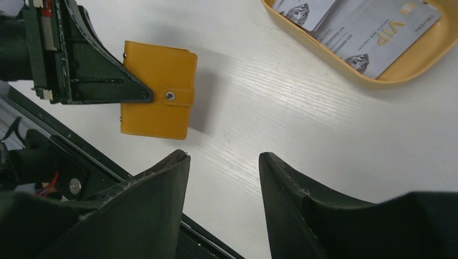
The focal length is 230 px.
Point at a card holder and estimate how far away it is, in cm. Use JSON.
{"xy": [157, 89], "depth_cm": 26.2}
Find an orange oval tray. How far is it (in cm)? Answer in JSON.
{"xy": [426, 51], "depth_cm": 21.9}
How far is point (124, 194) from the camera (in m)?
0.077
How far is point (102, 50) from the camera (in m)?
0.232
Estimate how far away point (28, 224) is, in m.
0.034
